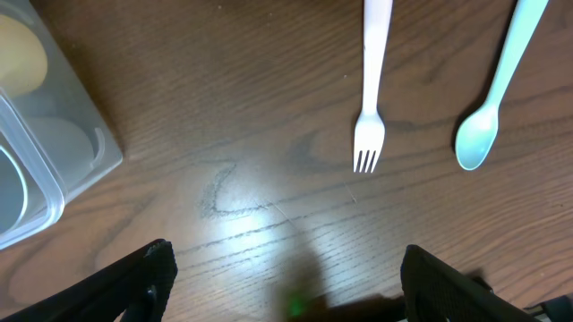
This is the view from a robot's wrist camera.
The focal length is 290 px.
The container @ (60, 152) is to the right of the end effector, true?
No

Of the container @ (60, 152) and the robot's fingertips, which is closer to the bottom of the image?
The robot's fingertips

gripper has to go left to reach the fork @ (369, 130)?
No

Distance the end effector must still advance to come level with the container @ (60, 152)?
9.9 centimetres

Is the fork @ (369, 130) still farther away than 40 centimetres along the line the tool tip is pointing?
No

